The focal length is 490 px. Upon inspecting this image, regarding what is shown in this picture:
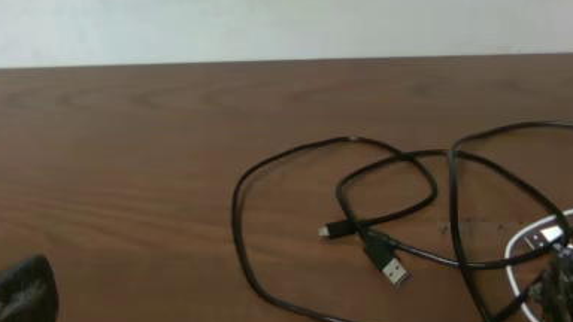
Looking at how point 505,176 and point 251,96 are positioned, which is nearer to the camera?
point 505,176

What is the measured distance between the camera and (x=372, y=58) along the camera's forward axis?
604 millimetres

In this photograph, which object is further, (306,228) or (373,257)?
(306,228)

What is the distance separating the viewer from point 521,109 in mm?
462

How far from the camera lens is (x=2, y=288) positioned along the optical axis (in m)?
0.08

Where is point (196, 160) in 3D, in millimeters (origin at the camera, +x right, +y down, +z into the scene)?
(-86, -1, 465)

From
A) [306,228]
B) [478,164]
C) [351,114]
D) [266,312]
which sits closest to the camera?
[266,312]

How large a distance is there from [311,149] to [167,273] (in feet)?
0.57

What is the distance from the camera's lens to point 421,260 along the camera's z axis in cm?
32.5

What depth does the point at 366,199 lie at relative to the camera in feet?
1.26

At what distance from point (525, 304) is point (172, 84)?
18.79 inches

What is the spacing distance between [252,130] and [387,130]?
0.442 ft

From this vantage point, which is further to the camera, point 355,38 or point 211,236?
point 355,38

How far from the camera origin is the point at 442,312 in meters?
0.29

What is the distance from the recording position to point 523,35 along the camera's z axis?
1.812 feet

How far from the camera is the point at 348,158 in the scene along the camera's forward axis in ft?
1.42

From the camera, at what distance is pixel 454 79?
52.9 centimetres

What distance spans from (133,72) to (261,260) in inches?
16.80

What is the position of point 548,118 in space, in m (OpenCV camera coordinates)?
(0.241, -0.039, 0.441)

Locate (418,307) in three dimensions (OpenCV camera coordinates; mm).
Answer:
(79, 88, 296)

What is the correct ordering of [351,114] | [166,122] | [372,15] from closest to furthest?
[351,114]
[166,122]
[372,15]

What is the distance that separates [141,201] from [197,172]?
2.23 inches

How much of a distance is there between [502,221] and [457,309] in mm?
86
